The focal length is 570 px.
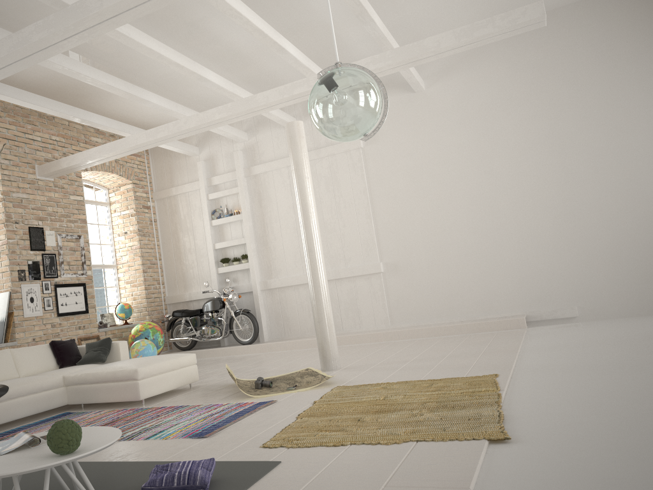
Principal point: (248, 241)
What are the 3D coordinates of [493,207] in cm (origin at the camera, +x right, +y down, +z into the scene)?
(393, -56, 912)

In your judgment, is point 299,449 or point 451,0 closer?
point 299,449

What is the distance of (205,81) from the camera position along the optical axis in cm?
803

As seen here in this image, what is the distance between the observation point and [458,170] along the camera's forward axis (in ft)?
30.8

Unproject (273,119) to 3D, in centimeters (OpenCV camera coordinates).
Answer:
(45, -218, 1012)

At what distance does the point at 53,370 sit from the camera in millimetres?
7057

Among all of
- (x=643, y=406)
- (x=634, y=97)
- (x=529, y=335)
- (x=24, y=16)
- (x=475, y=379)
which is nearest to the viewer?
(x=643, y=406)

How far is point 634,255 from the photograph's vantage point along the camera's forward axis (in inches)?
323

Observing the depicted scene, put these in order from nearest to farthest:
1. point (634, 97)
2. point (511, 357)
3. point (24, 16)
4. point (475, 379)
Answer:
1. point (475, 379)
2. point (511, 357)
3. point (24, 16)
4. point (634, 97)

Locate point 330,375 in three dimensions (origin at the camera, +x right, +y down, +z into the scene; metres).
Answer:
(0.94, 1.51, 6.44)

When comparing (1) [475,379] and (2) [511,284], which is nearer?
(1) [475,379]

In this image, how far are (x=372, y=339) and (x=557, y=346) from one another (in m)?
3.35

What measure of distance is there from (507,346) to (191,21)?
580 centimetres

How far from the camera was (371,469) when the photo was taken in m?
2.92

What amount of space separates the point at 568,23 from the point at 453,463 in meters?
8.31

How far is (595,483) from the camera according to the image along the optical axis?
2.40 m

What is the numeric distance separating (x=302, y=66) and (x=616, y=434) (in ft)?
20.2

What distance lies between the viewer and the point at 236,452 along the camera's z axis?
11.9ft

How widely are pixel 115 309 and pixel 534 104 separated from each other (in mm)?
8218

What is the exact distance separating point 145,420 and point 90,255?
21.3 ft

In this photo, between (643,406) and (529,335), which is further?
(529,335)

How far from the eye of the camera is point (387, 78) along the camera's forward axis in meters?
9.99

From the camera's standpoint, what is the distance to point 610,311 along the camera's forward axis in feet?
27.4
